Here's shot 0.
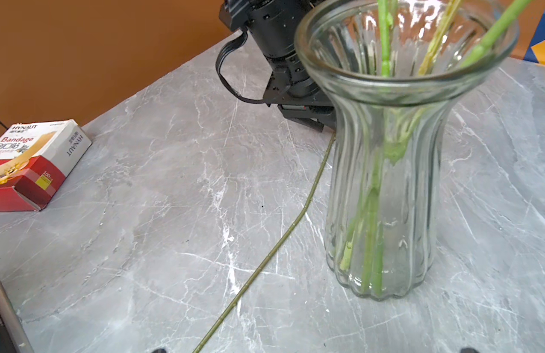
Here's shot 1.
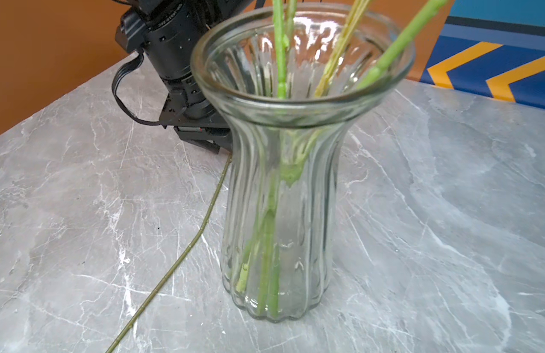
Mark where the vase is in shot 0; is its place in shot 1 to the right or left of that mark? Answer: Left
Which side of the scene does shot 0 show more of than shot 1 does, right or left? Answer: Left
